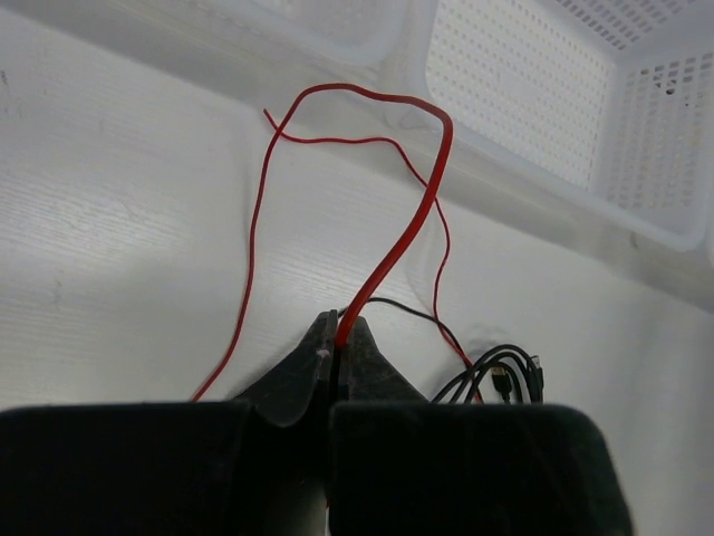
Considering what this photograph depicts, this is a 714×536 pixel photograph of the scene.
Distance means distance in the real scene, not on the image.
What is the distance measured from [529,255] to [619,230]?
0.497ft

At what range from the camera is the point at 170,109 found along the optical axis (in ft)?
0.98

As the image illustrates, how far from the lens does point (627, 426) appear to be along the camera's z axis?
1.715 ft

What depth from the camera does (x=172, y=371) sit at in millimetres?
301

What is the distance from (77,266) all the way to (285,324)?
143 mm

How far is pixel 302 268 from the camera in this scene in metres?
0.34

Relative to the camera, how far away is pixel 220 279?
31.4 centimetres

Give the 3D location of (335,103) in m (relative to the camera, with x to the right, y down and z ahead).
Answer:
(-0.020, -0.138, 0.352)

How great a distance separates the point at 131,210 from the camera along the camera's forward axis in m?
0.29

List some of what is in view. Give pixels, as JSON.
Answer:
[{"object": "red cable", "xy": [431, 195]}]

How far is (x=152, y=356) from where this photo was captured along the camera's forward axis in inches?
11.61

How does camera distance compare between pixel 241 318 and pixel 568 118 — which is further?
pixel 568 118

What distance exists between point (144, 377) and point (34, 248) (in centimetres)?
10.5

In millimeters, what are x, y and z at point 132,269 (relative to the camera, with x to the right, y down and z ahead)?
(-152, -3, 289)

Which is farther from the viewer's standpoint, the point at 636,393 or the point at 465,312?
the point at 636,393

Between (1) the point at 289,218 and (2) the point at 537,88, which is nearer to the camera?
(1) the point at 289,218

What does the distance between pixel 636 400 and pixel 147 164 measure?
0.58 metres

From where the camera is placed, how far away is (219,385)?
31.5 cm
